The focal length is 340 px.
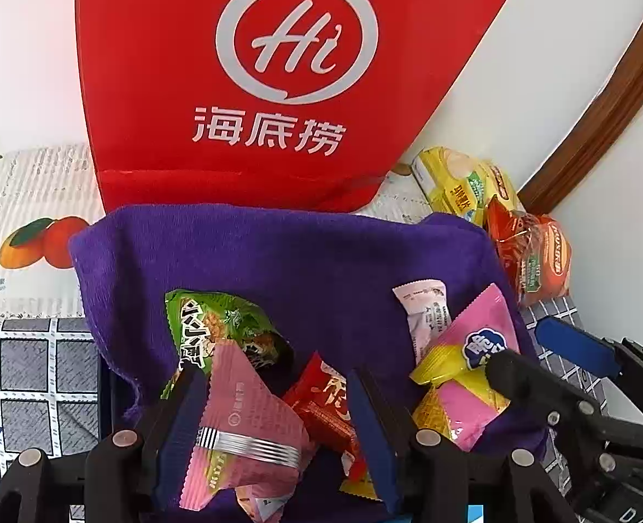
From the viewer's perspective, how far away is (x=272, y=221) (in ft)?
0.75

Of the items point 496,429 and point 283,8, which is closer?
point 283,8

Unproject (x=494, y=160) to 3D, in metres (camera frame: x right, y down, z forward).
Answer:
(0.287, -0.168, 0.483)

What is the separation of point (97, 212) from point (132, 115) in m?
0.10

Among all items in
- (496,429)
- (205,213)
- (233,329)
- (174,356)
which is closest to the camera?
(233,329)

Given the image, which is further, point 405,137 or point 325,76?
point 405,137

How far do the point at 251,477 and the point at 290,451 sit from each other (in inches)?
0.82

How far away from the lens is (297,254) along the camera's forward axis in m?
0.24

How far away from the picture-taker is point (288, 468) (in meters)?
0.12

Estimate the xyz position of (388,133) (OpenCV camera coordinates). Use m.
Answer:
(0.049, -0.090, 0.222)

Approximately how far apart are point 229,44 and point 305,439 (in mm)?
200

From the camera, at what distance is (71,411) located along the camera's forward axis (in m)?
0.14

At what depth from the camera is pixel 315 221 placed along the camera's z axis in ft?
0.80

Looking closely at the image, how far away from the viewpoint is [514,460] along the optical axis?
2.54 inches

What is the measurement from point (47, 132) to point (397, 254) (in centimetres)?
34.5

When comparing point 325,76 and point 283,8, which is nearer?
point 283,8

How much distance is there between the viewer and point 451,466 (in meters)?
0.07

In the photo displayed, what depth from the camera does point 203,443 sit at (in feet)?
0.40

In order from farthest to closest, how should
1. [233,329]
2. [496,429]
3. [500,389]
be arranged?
[496,429] > [233,329] > [500,389]

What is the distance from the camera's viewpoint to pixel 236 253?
8.78 inches

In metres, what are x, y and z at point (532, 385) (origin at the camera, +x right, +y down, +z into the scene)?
(0.083, 0.045, 0.105)

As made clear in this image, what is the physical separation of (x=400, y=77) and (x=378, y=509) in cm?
25.3

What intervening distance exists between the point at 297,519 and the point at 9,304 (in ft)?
0.76
